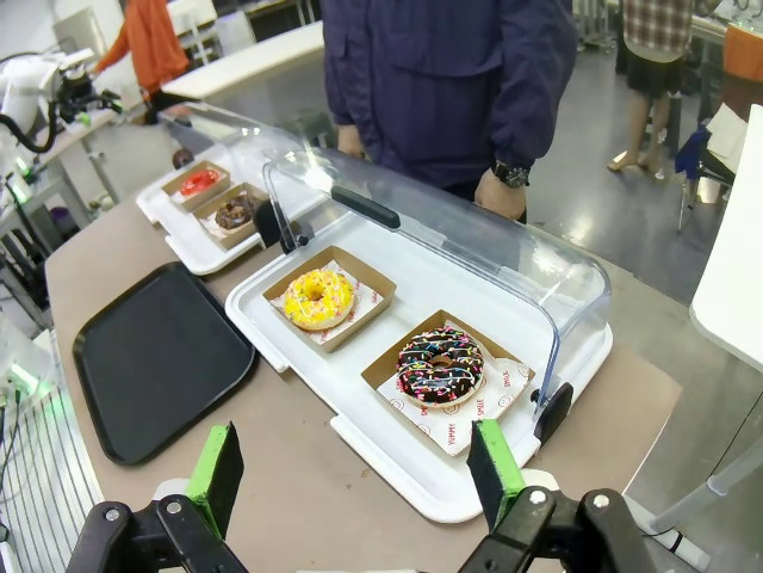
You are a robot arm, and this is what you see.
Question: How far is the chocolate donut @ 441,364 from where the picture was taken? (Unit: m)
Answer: 0.444 m

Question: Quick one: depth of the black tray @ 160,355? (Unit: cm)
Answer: 57.9 cm

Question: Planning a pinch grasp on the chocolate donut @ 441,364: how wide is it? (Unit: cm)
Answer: 9.1 cm

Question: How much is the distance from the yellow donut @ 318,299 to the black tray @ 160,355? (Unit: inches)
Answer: 10.2 in

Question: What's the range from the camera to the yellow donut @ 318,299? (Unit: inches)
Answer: 22.3 in

